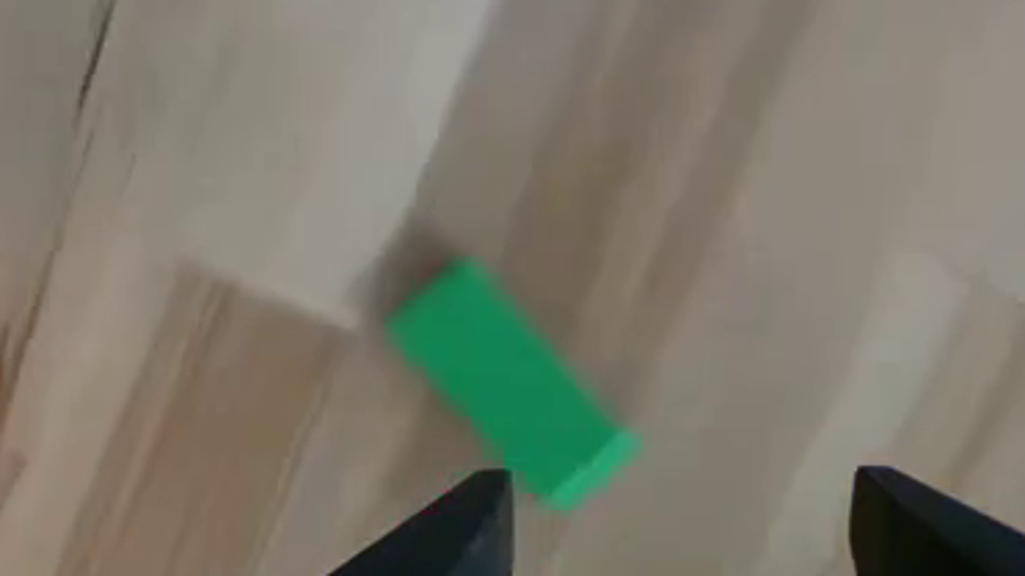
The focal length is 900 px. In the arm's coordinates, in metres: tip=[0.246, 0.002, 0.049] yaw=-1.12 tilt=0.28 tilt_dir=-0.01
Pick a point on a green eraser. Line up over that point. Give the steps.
Green eraser: at (511, 384)
Going straight down, the gripper lands at: (626, 415)
Gap right in the image ≈ -0.021 m
Gap up in the image ≈ 0.007 m
Image right, in the arm's axes = (cos(yaw), sin(yaw)) = (cos(-1.12), sin(-1.12)) = (0.436, -0.900)
Image up, in the arm's axes = (-sin(yaw), cos(yaw)) = (0.900, 0.436)
Move = gap right · image right + gap up · image up = -0.021 · (0.436, -0.900) + 0.007 · (0.900, 0.436) = (-0.003, 0.022) m
Target = tip + move = (0.246, 0.002) + (-0.003, 0.022) = (0.243, 0.024) m
Length of the move = √((-0.003)² + 0.022²) = 0.022 m
Lined up already (within 0.02 m)? 0.022 ≥ 0.02, so no
